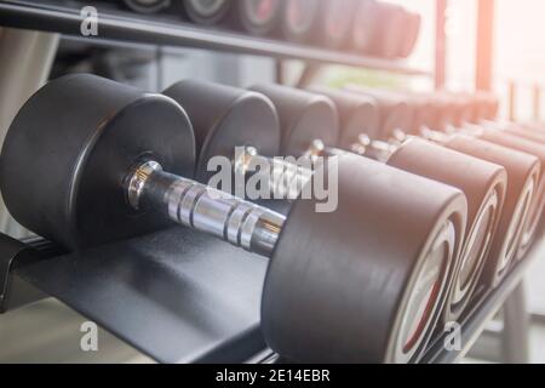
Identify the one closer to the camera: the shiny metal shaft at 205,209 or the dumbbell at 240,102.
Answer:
The shiny metal shaft.
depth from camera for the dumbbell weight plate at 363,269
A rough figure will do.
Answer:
Around 467 millimeters.
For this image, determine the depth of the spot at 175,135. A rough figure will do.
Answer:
Around 641 millimeters.
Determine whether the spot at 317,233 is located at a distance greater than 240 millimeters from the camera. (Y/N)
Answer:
Y.
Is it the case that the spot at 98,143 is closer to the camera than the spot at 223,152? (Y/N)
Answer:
Y.
